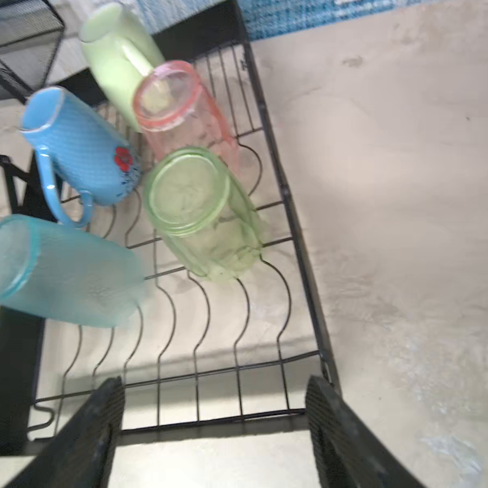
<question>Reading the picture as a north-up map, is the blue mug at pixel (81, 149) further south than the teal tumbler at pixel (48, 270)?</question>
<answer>No.</answer>
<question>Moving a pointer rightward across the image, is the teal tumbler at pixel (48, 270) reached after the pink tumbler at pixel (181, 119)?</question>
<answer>No.</answer>
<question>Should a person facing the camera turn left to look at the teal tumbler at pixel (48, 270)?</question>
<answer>No.</answer>
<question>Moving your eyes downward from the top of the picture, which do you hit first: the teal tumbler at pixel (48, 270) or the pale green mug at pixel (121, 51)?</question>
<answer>The pale green mug.</answer>
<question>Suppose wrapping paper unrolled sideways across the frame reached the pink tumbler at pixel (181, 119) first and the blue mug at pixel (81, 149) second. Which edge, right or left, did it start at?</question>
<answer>Right.</answer>
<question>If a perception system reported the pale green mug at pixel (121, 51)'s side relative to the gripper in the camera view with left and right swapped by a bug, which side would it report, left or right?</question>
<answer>Right.</answer>
